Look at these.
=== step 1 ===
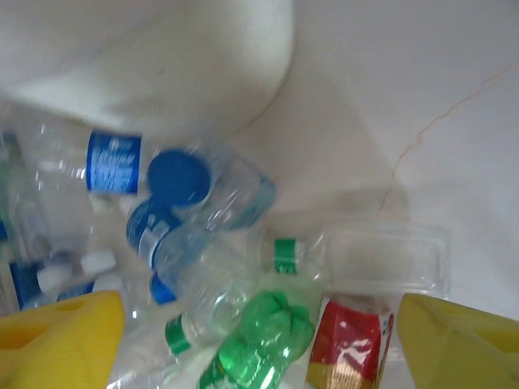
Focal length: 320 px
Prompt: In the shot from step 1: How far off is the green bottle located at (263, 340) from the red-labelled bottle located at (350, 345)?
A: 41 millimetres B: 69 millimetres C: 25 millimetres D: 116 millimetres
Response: B

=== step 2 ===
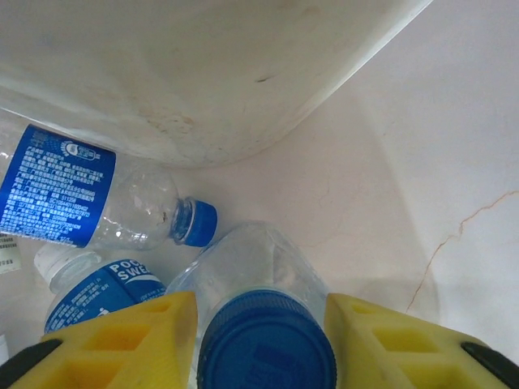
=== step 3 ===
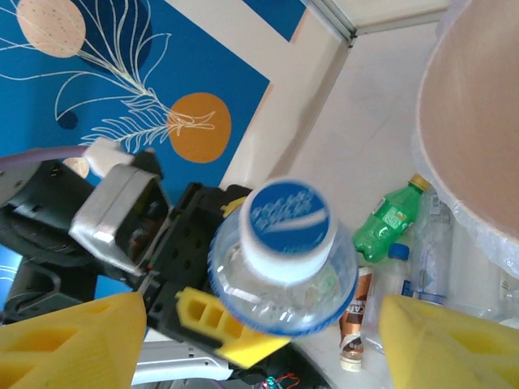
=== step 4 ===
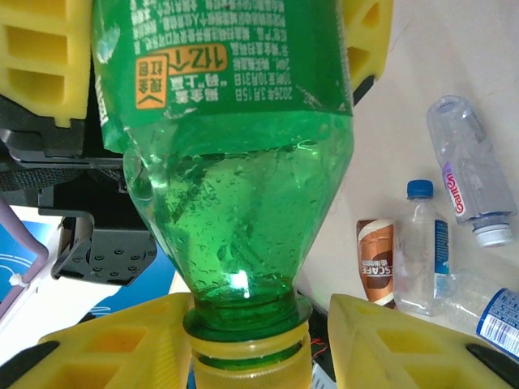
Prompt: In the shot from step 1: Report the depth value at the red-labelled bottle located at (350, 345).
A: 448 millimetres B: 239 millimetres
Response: B

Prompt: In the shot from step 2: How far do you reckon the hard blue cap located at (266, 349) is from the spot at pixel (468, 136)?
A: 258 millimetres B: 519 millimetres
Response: A

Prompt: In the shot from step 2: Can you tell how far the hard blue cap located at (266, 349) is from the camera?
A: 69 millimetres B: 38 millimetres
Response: A

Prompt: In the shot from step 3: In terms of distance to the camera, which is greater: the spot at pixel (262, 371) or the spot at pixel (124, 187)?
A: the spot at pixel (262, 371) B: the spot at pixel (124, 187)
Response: A

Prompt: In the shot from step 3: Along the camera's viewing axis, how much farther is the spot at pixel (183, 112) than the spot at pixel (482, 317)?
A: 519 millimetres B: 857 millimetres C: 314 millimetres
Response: C

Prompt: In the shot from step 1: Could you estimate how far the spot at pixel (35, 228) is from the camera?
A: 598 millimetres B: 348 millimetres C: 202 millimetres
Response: B

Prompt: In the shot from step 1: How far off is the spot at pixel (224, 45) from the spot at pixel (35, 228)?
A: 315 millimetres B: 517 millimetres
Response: A

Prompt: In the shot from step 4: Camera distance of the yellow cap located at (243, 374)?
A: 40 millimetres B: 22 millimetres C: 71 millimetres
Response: C

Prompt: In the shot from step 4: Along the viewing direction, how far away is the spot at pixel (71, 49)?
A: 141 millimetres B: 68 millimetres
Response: B

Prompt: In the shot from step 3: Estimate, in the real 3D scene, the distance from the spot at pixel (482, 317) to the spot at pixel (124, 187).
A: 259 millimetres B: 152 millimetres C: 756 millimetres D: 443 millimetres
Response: D

